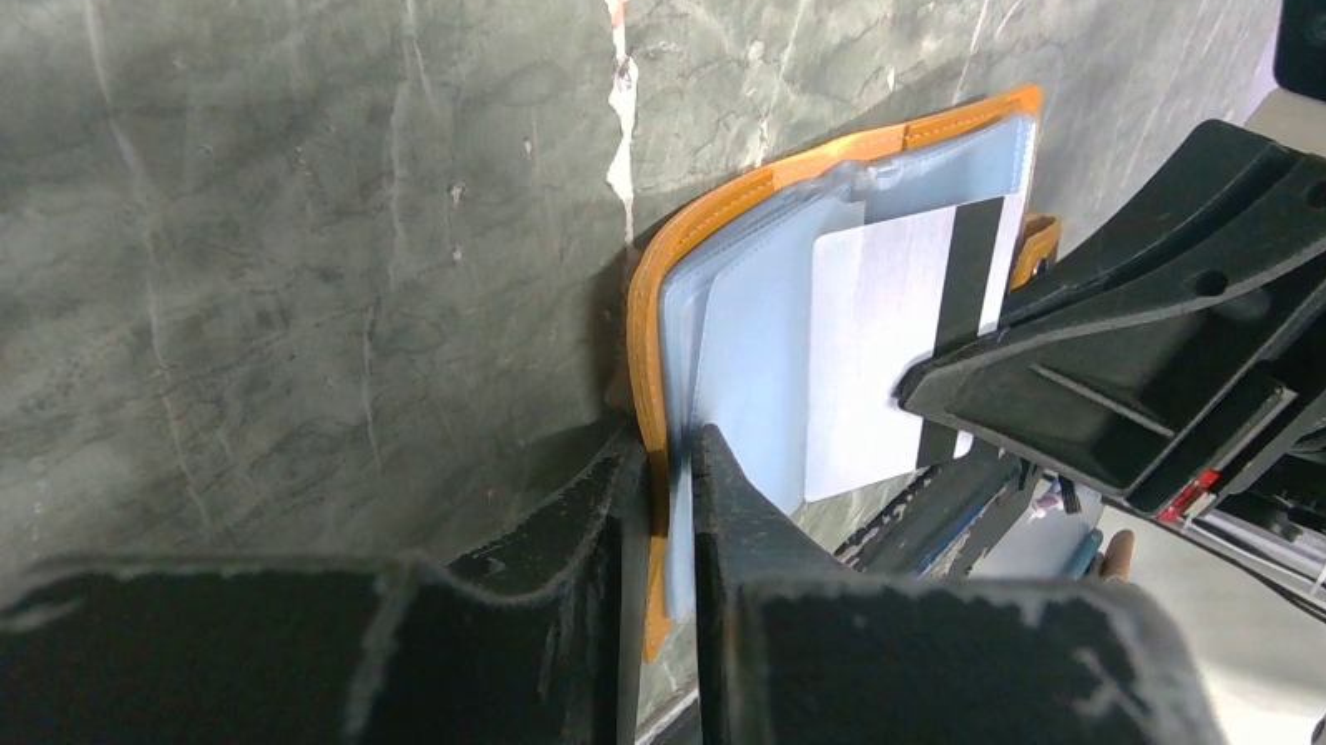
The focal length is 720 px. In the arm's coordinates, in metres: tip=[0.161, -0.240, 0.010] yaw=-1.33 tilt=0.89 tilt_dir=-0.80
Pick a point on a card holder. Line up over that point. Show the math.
Card holder: at (653, 303)
Where the gripper would land: (648, 420)
Gap right in the picture ≈ -0.004 m
Gap up in the picture ≈ 0.031 m
Picture right, in the arm's axes = (cos(yaw), sin(yaw)) = (cos(-1.33), sin(-1.33)) = (0.238, -0.971)
Picture up, in the arm's axes = (-sin(yaw), cos(yaw)) = (0.971, 0.238)
Move = gap right × picture right + gap up × picture up = -0.004 × (0.238, -0.971) + 0.031 × (0.971, 0.238) = (0.029, 0.011) m
Goal = tip + move = (0.161, -0.240) + (0.029, 0.011) = (0.190, -0.229) m
Distance to move = √(0.029² + 0.011²) = 0.031 m
Lined up before the move (within 0.02 m)? 0.031 ≥ 0.02, so no
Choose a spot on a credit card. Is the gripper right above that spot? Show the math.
Credit card: at (881, 348)
Where the gripper would land: (648, 420)
Gap right in the picture ≈ 0.062 m
Gap up in the picture ≈ 0.001 m
Picture right, in the arm's axes = (cos(yaw), sin(yaw)) = (cos(-1.33), sin(-1.33)) = (0.238, -0.971)
Picture up, in the arm's axes = (-sin(yaw), cos(yaw)) = (0.971, 0.238)
Move = gap right × picture right + gap up × picture up = 0.062 × (0.238, -0.971) + 0.001 × (0.971, 0.238) = (0.016, -0.060) m
Goal = tip + move = (0.161, -0.240) + (0.016, -0.060) = (0.177, -0.300) m
Distance to move = √(0.016² + (-0.060)²) = 0.062 m
Lined up (within 0.02 m)? 0.062 ≥ 0.02, so no
